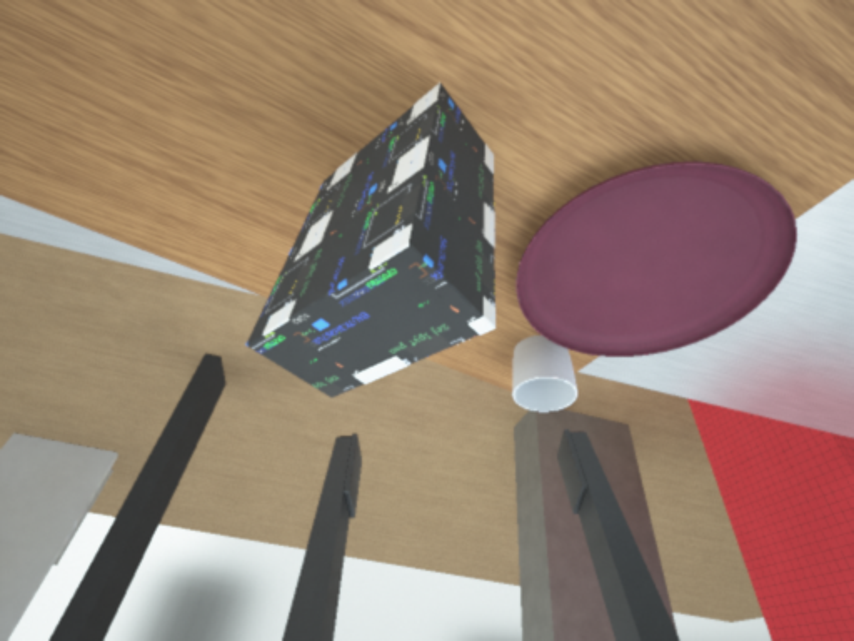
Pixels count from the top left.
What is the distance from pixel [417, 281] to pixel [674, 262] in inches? 11.0 inches
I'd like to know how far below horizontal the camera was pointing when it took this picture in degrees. 42 degrees
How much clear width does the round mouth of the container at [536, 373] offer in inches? 2.4 inches
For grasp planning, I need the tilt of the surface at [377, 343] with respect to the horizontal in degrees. 0 degrees
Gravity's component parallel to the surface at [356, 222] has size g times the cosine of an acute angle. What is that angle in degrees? 0 degrees
